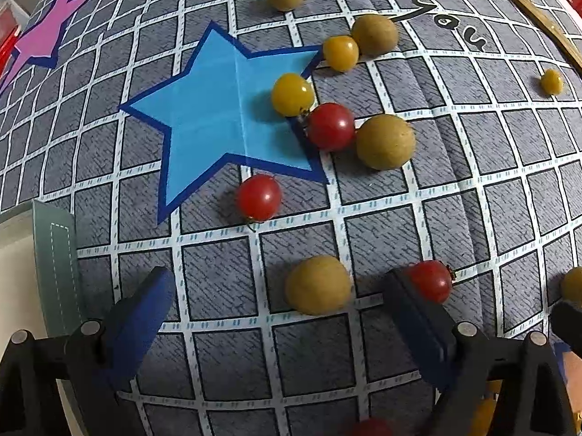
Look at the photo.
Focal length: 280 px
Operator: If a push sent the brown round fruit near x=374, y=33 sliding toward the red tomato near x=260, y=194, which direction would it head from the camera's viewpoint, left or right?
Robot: left
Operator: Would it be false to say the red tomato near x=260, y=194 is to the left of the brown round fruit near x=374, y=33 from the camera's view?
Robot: no
